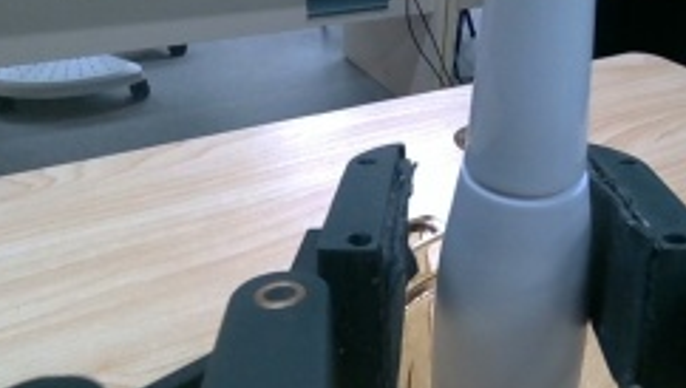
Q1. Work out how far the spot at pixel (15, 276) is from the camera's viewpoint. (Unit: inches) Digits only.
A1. 11.7

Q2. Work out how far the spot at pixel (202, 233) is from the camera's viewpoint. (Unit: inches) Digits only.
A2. 12.6

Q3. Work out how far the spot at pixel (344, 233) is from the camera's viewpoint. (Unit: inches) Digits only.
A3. 3.2

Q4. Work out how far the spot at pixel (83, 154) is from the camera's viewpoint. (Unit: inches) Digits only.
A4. 61.1

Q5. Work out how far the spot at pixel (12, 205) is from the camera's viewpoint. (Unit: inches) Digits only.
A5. 13.6

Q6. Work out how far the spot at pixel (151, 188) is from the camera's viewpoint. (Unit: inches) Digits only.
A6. 14.1

